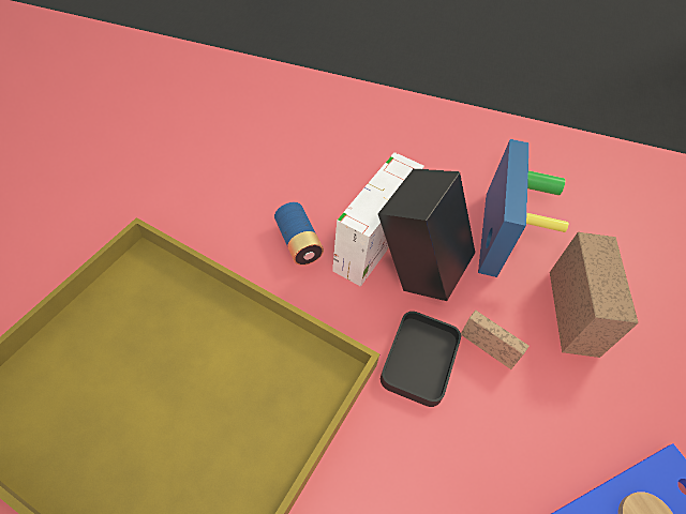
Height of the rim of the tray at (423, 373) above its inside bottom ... 0.4 inches
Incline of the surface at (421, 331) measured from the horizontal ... 0 deg
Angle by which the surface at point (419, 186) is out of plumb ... 65 deg
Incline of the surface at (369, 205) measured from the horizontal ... 0 deg
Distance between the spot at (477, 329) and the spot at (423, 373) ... 2.5 inches
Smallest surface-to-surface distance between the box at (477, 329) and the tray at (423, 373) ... 0.2 inches
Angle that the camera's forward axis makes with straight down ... 36 deg
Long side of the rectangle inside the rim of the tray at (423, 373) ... 3.0 inches
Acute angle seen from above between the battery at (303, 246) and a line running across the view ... 67 deg
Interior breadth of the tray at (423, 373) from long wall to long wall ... 2.1 inches
